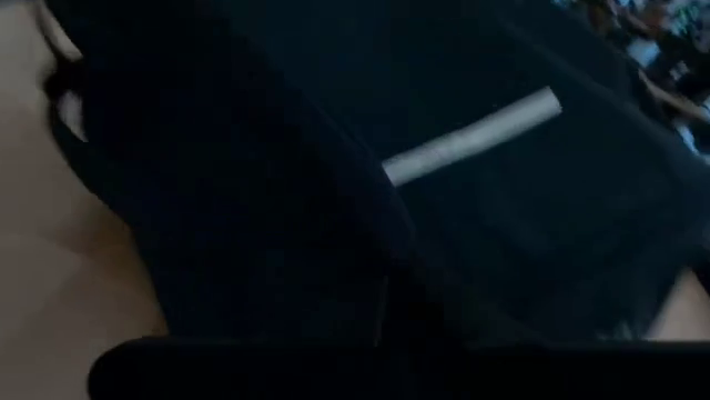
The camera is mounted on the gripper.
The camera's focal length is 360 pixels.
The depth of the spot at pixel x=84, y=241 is 187 mm.
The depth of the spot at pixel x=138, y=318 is 172 mm.
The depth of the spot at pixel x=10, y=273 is 164 mm.
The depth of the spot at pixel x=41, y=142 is 218 mm.
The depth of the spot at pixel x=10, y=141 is 211 mm.
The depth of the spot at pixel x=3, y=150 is 205 mm.
